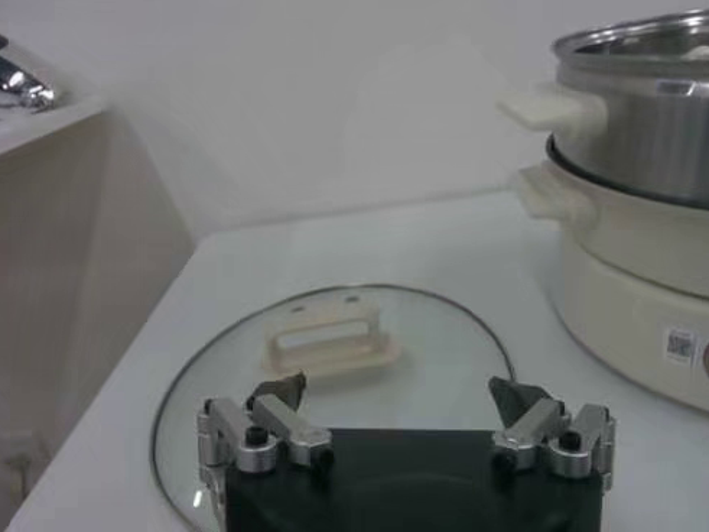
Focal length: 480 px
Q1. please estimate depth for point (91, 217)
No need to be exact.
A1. From where the picture was taken, point (91, 217) is about 73 cm away.

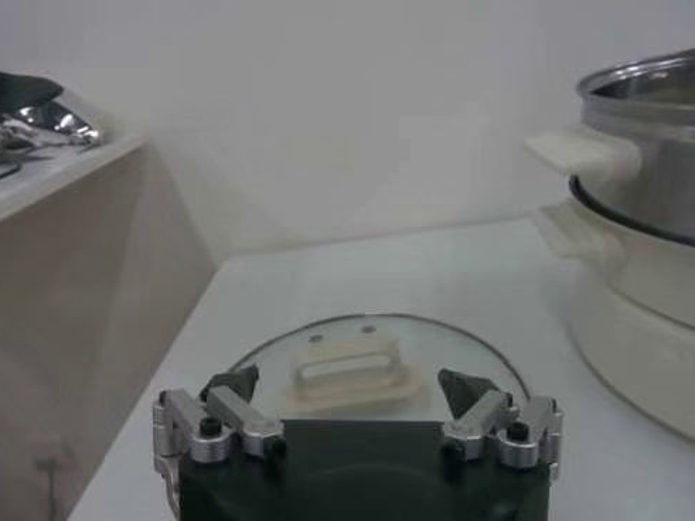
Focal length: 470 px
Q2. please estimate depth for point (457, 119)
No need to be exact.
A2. From where the picture was taken, point (457, 119) is about 63 cm away.

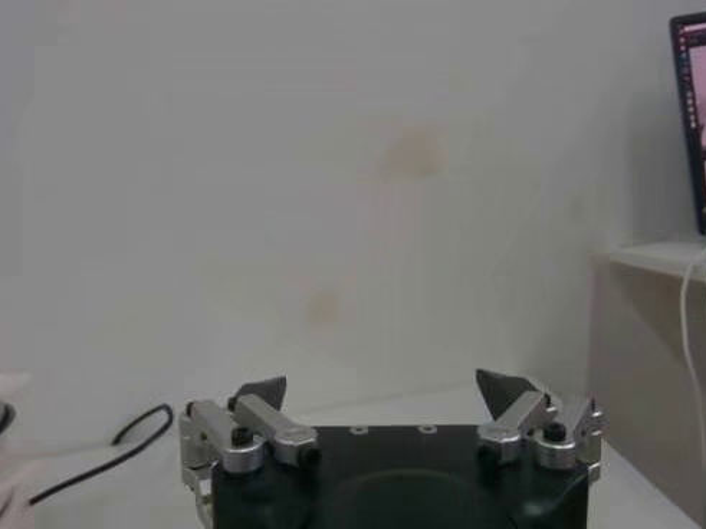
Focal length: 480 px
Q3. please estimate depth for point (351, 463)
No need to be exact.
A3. From where the picture was taken, point (351, 463) is about 14 cm away.

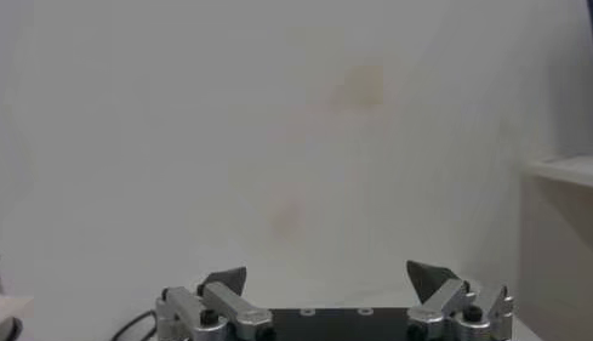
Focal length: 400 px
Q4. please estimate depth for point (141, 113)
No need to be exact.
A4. From where the picture was taken, point (141, 113) is about 59 cm away.

